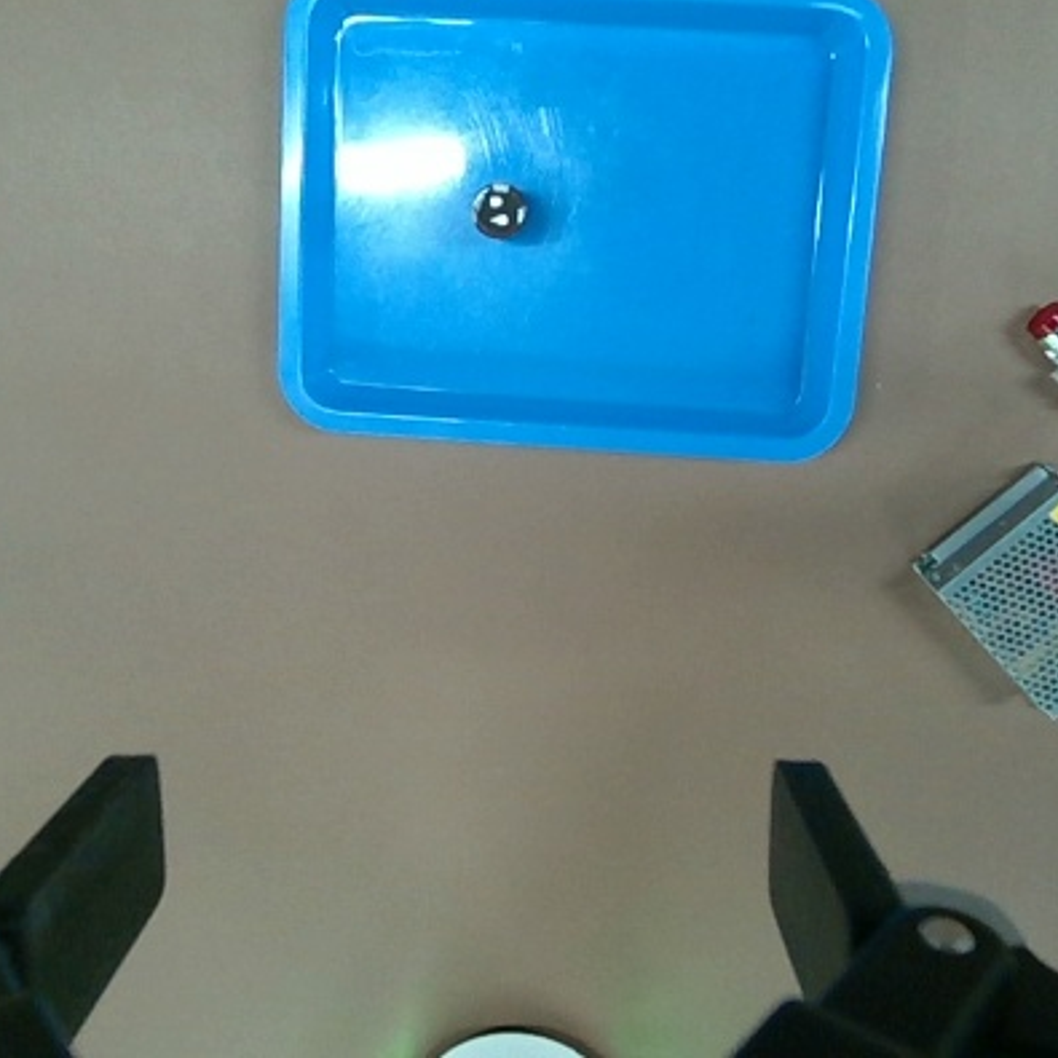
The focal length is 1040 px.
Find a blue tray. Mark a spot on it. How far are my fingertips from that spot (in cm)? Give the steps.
Where the fingertips would meet: pixel (465, 819), depth ~ 16.4 cm
Blue tray: pixel (687, 121), depth ~ 59.7 cm
Forward = object depth - fingertip depth = 59.7 - 16.4 = 43.3 cm
Right of the fingertips ~ 10.0 cm
Down from the fingertips ~ -23.8 cm
Total distance = sqrt(forward**2 + right**2 + down**2) = sqrt(43.3**2 + 10.0**2 + (-23.8)**2) = 50.4 cm
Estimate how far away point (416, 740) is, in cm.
67.0
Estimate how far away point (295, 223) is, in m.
0.59
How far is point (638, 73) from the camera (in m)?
0.59
